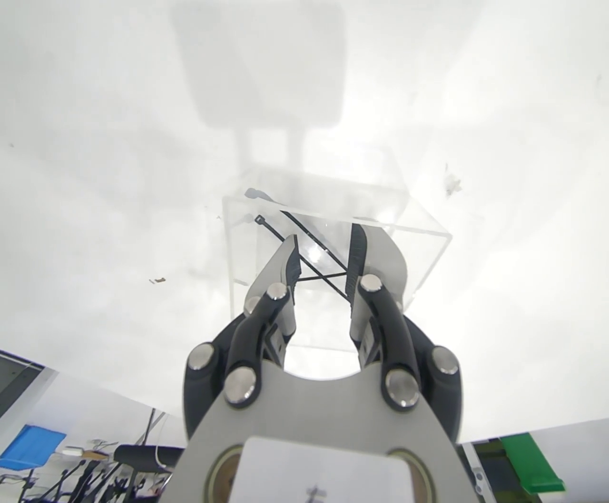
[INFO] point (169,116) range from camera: 3.9 inches
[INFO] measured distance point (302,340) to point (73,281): 7.1 inches
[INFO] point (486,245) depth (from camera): 5.5 inches
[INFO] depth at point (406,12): 3.2 inches
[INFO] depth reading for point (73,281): 6.1 inches
